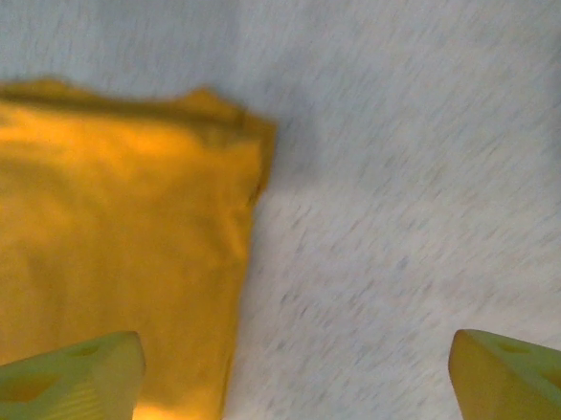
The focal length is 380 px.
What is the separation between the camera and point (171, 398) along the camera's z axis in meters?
0.223

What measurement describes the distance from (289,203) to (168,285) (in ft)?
0.335

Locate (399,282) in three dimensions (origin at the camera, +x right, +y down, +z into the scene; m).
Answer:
(0.083, 0.051, 0.259)

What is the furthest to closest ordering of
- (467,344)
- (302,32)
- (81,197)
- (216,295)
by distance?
1. (302,32)
2. (81,197)
3. (216,295)
4. (467,344)

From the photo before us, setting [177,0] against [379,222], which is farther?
[177,0]

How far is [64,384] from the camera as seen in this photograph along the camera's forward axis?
0.219ft

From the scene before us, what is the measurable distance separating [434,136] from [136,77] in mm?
241

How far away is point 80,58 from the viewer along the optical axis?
0.314 m

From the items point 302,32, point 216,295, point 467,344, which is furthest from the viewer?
point 302,32

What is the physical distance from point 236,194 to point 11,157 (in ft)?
0.553

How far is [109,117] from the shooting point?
0.275 metres

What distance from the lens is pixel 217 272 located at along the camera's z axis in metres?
0.258

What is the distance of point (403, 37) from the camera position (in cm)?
30.4

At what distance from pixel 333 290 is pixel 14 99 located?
290 mm

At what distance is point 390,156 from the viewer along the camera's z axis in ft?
0.921

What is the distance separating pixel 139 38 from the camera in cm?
31.6

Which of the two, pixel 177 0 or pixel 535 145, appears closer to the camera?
pixel 535 145

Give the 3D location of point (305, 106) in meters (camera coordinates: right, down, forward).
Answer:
(0.020, -0.081, 0.294)

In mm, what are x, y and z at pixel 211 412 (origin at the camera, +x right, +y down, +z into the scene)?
(-41, 121, 222)

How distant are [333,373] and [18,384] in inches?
8.25

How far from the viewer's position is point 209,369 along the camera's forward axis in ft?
0.770

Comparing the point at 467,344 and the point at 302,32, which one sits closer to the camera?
the point at 467,344

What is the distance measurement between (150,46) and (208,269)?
0.194 metres
